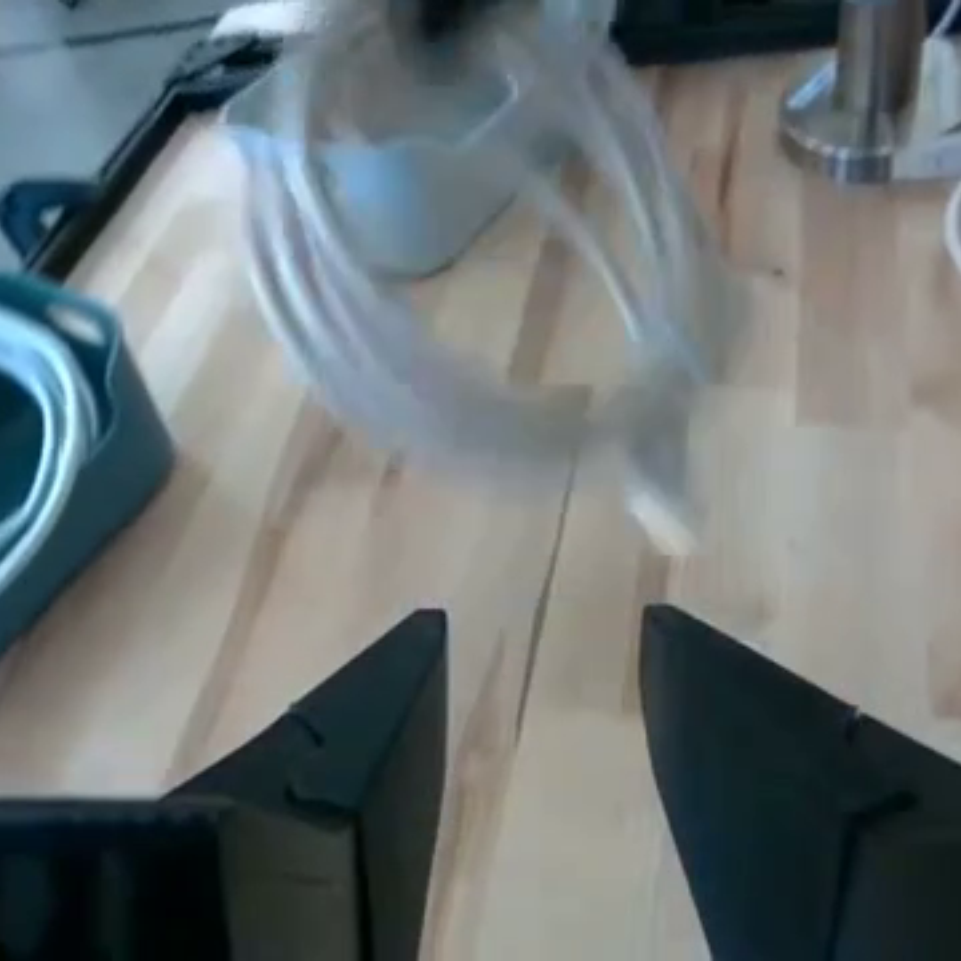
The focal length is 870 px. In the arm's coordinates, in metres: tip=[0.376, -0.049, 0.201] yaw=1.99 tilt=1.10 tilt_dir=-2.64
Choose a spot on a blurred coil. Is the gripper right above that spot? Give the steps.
Blurred coil: pixel (481, 268)
Spot straight below the gripper: below the picture
Offset right in the picture ≈ -0.028 m
Offset up in the picture ≈ 0.349 m
Picture right, in the arm's axes = (cos(yaw), sin(yaw)) = (cos(1.99), sin(1.99)) = (-0.407, 0.913)
Picture up, in the arm's axes = (-sin(yaw), cos(yaw)) = (-0.913, -0.407)
Move = offset right × picture right + offset up × picture up = -0.028 × (-0.407, 0.913) + 0.349 × (-0.913, -0.407) = (-0.307, -0.168) m
New position = tip + move = (0.376, -0.049) + (-0.307, -0.168) = (0.069, -0.217) m
Distance to move = √((-0.307)² + (-0.168)²) = 0.350 m
Lined up (within 0.02 m)? 0.350 ≥ 0.02, so no
